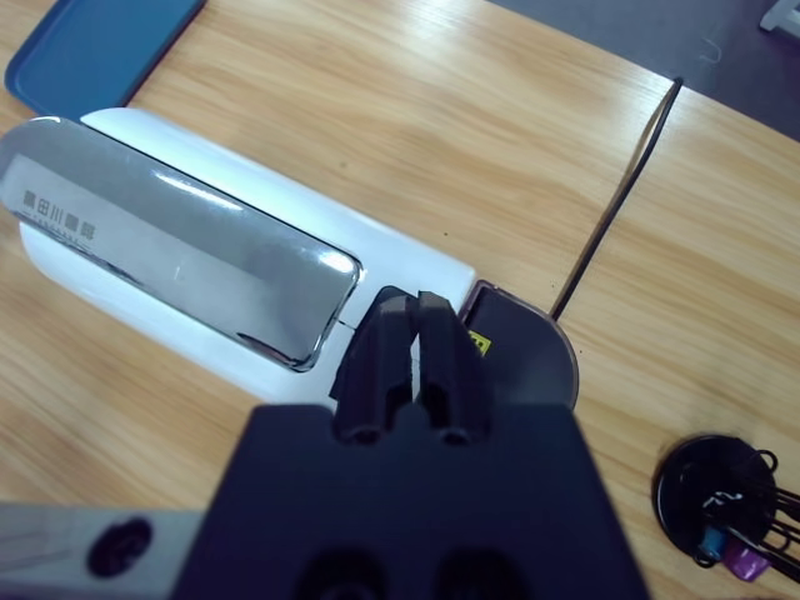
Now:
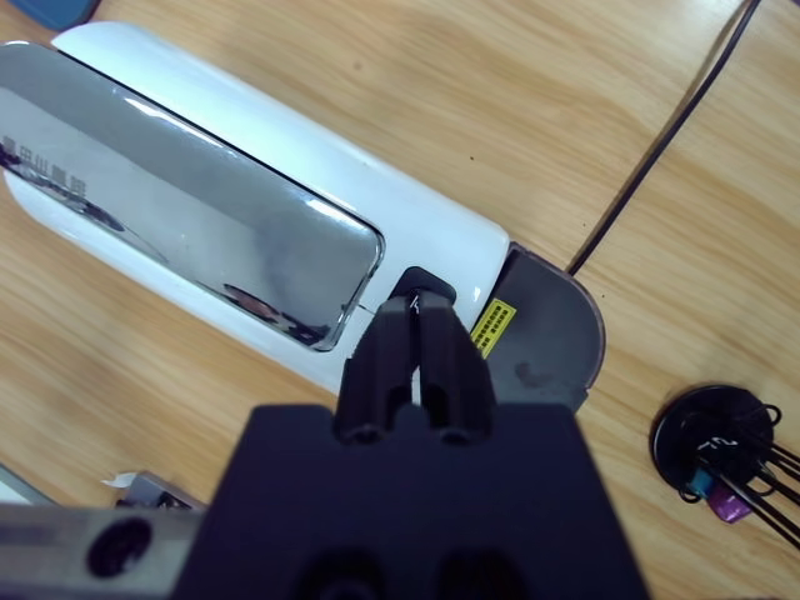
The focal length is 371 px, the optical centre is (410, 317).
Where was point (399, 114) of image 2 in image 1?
[379, 200]
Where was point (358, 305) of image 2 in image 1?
[338, 322]
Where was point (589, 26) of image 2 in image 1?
[535, 128]
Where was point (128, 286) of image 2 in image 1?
[113, 363]
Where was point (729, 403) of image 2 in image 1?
[723, 452]
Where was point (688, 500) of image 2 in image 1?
[703, 565]
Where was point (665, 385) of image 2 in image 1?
[657, 439]
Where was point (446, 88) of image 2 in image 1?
[419, 178]
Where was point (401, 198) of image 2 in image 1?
[376, 235]
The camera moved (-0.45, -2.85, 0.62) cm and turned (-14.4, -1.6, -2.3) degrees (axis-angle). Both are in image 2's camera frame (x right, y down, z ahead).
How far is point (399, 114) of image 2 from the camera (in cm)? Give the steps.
Match in image 1: (379, 200)
Lens distortion: small
With the camera's turn undone = (379, 200) rotated by (14.4, 1.6, 2.3) degrees = (394, 85)
Shift in y = 85 - 114 = -29 px
Pixels from centre = 85 - 317 = -232 px
Depth = (focal length · move down - pixels from centre · move ahead) / shift = (371 · (-2.85) - (-232) · 0.62) / (-29) = (-1057.35 - (-143.84)) / (-29) = -913.51 / (-29) = 31.5 cm
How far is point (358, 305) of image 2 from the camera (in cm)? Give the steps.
Match in image 1: (338, 322)
Lens distortion: small
With the camera's turn undone = (338, 322) rotated by (14.4, 1.6, 2.3) degrees = (349, 224)
Shift in y = 224 - 305 = -81 px
Pixels from centre = 224 - 317 = -93 px
Depth = (focal length · move down - pixels from centre · move ahead) / shift = (371 · (-2.85) - (-93) · 0.62) / (-81) = (-1057.35 - (-57.66)) / (-81) = -999.69 / (-81) = 12.3 cm
